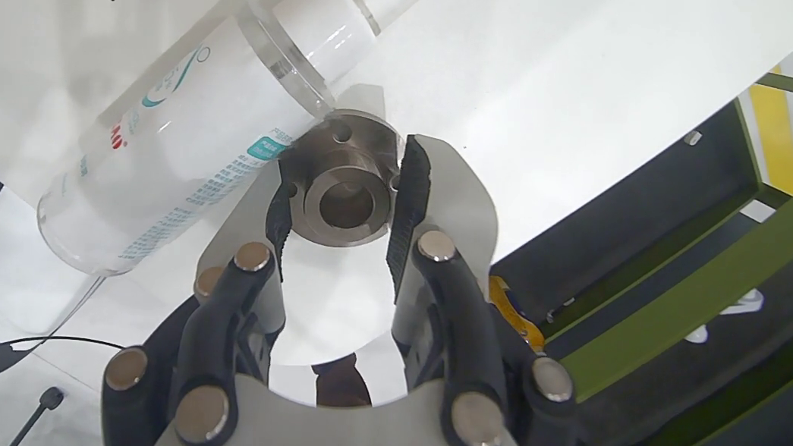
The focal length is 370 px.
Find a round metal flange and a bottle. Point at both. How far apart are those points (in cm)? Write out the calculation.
Round metal flange: at (340, 169), depth: about 11.6 cm
Bottle: at (252, 89), depth: about 9.4 cm
Offset in the image plane: about 3.0 cm
Depth offset = 11.6 - 9.4 = 2.2 cm
Distance = sqrt(offset in the image plane^2 + depth offset^2) = sqrt(3.0^2 + 2.2^2) = 3.7 cm
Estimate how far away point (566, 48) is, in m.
0.13
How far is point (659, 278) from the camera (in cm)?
77.9
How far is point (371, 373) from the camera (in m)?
1.07
